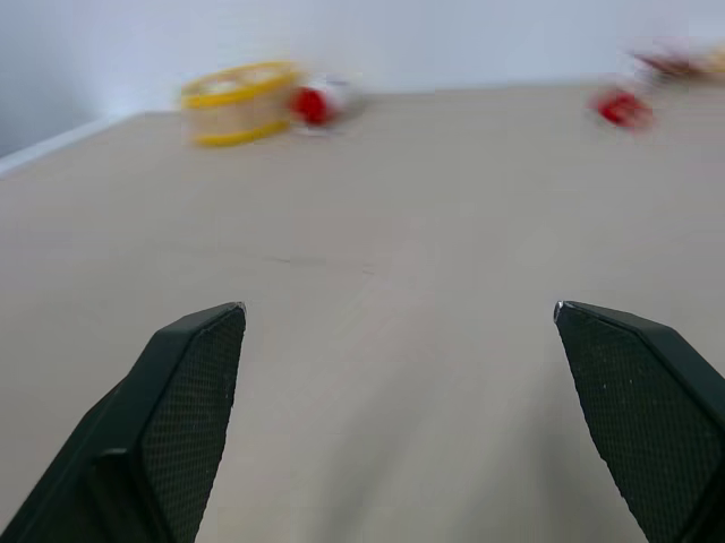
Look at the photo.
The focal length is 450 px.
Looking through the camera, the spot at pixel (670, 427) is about 7 cm away.
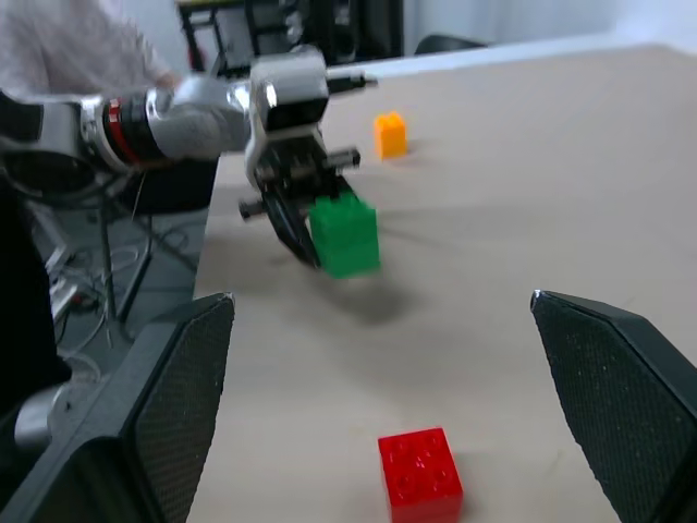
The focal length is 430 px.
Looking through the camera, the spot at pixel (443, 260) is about 35 cm away.
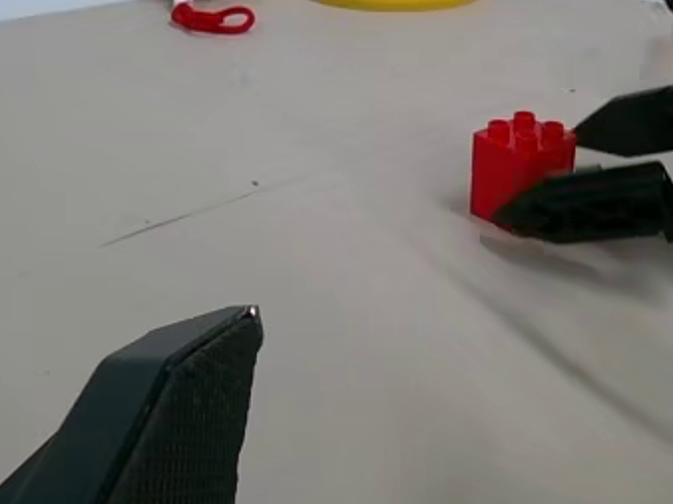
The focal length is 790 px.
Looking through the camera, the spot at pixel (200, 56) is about 56 cm away.
